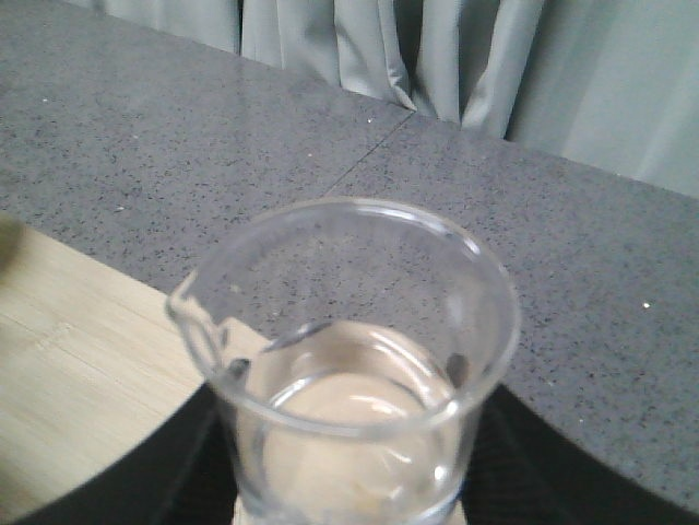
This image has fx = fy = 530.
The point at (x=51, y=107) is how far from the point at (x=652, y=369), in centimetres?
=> That's roughly 45.3 cm.
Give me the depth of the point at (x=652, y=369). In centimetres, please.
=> Somewhere near 28.0 cm.
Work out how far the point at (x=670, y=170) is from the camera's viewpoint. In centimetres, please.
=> I'd estimate 43.4 cm.
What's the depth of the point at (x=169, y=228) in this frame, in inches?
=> It's 12.8 in away.
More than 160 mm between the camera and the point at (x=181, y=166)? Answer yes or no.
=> yes
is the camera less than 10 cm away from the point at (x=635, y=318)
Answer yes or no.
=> no
